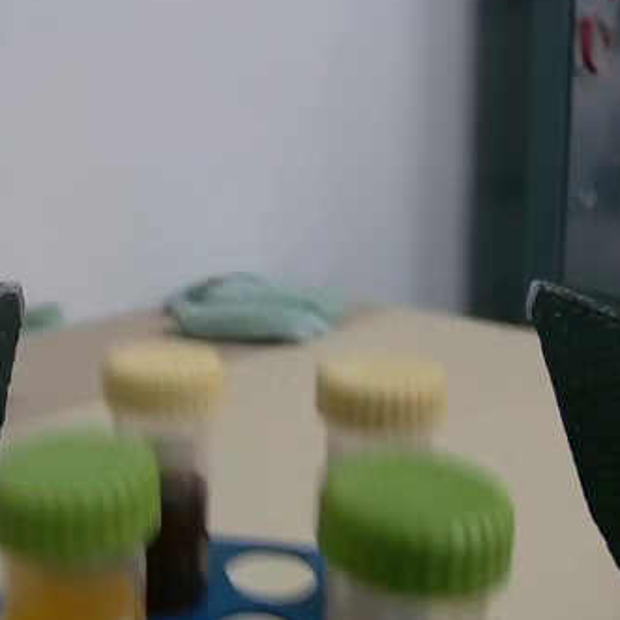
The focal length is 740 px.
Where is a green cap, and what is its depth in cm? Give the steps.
Position in the image: (414, 523)
Edge pixels: (318, 514), (512, 534)
Span in pixels = √((512 - 318)² + (534 - 514)²) = 195 px
True span ≈ 3.3 cm
Distance from the camera = focal length · true span / span in pixels = 740 · 3.3 / 195 = 12.5 cm
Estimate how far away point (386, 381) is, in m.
0.191
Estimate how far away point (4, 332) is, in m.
0.093
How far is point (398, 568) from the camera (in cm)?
12.3
